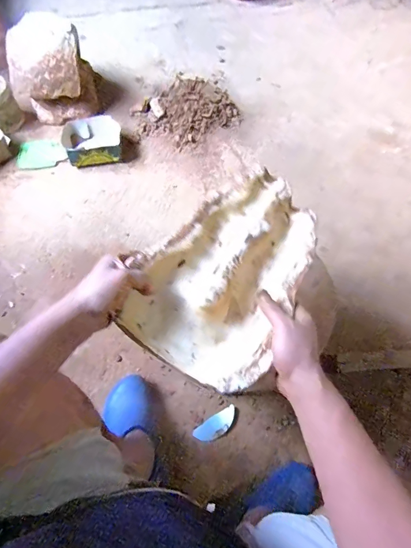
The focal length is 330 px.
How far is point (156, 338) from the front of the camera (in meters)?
0.47

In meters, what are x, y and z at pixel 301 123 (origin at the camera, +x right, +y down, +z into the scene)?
(0.413, -0.645, 1.424)

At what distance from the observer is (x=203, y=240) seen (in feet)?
1.72

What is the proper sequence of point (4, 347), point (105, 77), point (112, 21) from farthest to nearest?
point (112, 21) → point (105, 77) → point (4, 347)

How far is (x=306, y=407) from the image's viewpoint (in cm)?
37.7

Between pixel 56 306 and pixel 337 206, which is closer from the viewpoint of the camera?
pixel 56 306

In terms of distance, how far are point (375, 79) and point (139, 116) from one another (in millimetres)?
1137

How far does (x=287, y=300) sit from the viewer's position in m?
0.47

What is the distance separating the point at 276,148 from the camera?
136.0cm

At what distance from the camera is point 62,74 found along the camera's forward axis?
1.25 m

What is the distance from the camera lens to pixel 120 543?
0.43 m

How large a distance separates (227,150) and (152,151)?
290 millimetres

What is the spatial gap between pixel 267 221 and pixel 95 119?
42.54 inches

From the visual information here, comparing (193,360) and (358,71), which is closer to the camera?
(193,360)

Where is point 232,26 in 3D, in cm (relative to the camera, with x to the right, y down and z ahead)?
(15.5, -136.6, 186.0)

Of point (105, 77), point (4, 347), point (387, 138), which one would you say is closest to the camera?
point (4, 347)

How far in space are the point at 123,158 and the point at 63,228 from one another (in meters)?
0.37

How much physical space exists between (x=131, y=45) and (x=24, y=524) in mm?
1915

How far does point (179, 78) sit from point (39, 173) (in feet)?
2.44

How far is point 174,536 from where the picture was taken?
0.44 metres

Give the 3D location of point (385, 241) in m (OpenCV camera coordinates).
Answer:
(0.601, -0.106, 1.082)

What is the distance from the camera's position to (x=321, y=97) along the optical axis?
1482 millimetres

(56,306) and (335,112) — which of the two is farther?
(335,112)
